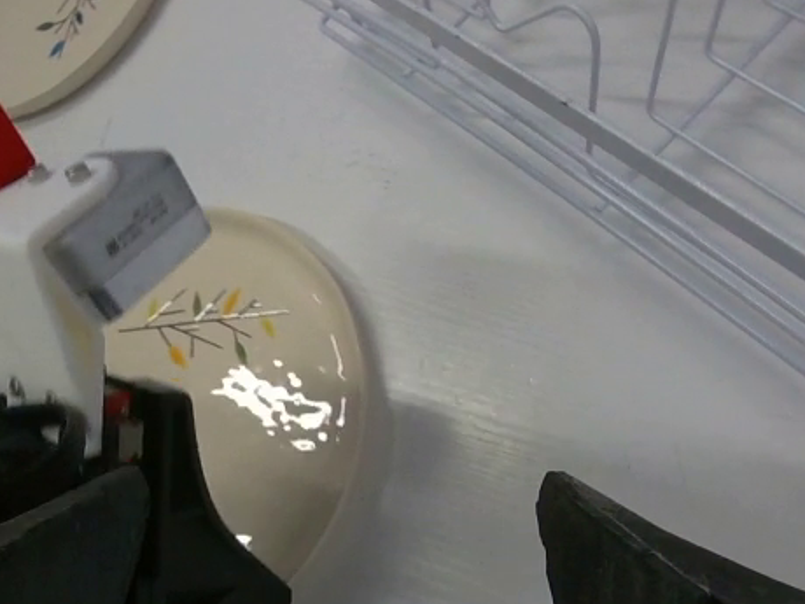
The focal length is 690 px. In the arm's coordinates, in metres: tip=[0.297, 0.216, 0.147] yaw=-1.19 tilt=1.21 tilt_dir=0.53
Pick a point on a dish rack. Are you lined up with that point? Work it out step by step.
Dish rack: pixel (737, 142)
Spot straight below the gripper: (477, 545)
Error right in the picture ≈ 0.110 m
Error up in the picture ≈ 0.152 m
Picture right, in the arm's axes = (cos(yaw), sin(yaw)) = (cos(-1.19), sin(-1.19)) = (0.372, -0.928)
Picture up, in the arm's axes = (-sin(yaw), cos(yaw)) = (0.928, 0.372)
Move = error right × picture right + error up × picture up = 0.110 × (0.372, -0.928) + 0.152 × (0.928, 0.372) = (0.182, -0.046) m
New position = tip + move = (0.297, 0.216) + (0.182, -0.046) = (0.479, 0.170) m
Distance to move = √(0.182² + (-0.046)²) = 0.188 m
Lined up (within 0.02 m)? 0.188 ≥ 0.02, so no
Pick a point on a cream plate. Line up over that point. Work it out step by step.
Cream plate: pixel (251, 328)
Spot straight below the gripper: (477, 545)
Error right in the picture ≈ -0.102 m
Error up in the picture ≈ 0.103 m
Picture right, in the arm's axes = (cos(yaw), sin(yaw)) = (cos(-1.19), sin(-1.19)) = (0.372, -0.928)
Picture up, in the arm's axes = (-sin(yaw), cos(yaw)) = (0.928, 0.372)
Move = error right × picture right + error up × picture up = -0.102 × (0.372, -0.928) + 0.103 × (0.928, 0.372) = (0.058, 0.133) m
New position = tip + move = (0.297, 0.216) + (0.058, 0.133) = (0.355, 0.349) m
Distance to move = √(0.058² + 0.133²) = 0.145 m
Lined up to begin with (within 0.02 m)? 0.145 ≥ 0.02, so no
